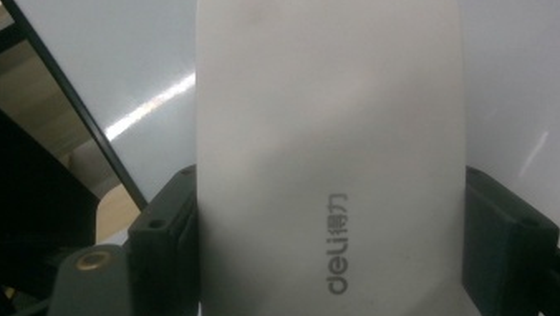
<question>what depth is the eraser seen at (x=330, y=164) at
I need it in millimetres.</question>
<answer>Relative to the camera, the eraser seen at (x=330, y=164) sits at a depth of 85 millimetres.</answer>
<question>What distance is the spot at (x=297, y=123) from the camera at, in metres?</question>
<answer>Along the camera's viewing axis, the spot at (x=297, y=123) is 0.085 metres out.</answer>
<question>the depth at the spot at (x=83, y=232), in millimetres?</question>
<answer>In camera coordinates, the spot at (x=83, y=232) has a depth of 1292 millimetres.</answer>
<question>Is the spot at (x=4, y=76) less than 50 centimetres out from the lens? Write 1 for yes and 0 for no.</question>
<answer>0</answer>
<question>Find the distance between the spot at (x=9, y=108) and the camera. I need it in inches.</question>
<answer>In this image, the depth of the spot at (x=9, y=108) is roughly 47.5 inches.</answer>
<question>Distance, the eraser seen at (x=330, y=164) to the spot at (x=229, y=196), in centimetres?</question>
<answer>The eraser seen at (x=330, y=164) and the spot at (x=229, y=196) sit about 2.5 centimetres from each other.</answer>
